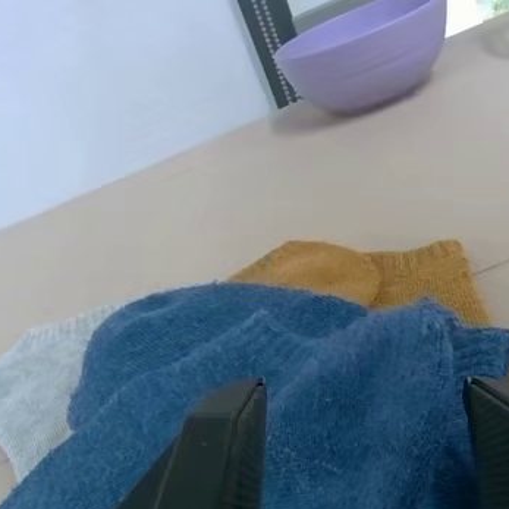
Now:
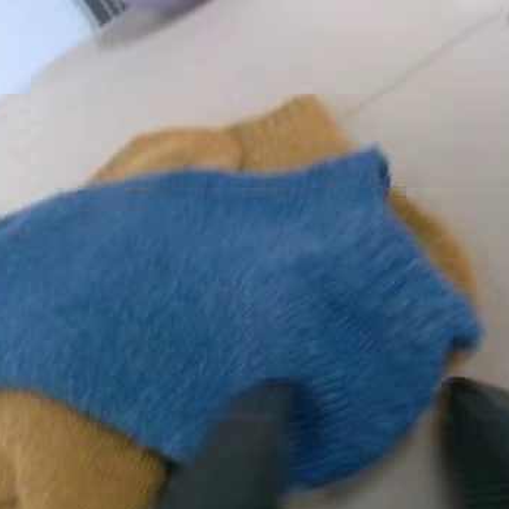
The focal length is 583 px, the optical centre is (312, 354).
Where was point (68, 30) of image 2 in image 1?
[247, 105]
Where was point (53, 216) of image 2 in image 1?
[205, 302]
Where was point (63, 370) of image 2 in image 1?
hidden
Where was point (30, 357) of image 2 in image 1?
[159, 433]
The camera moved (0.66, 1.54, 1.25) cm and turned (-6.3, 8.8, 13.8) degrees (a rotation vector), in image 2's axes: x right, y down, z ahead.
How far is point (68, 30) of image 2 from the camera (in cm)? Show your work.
Same point in image 1: (247, 105)
Lens distortion: too large to triangulate
Estimated depth ≈ 55.3 cm
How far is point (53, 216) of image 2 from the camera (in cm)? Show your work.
Same point in image 1: (205, 302)
Lens distortion: small
With the camera's turn undone = (205, 302) rotated by (6.3, -8.8, -13.8) degrees = (90, 273)
Shift in y = 273 - 216 = 57 px
Pixels from centre = 273 - 354 = -81 px
Depth = (focal length * move down - pixels from centre * move ahead) / shift = (583 * 1.54 - (-81) * 1.25) / 57 = (897.82 - (-101.25)) / 57 = 999.07 / 57 = 17.5 cm
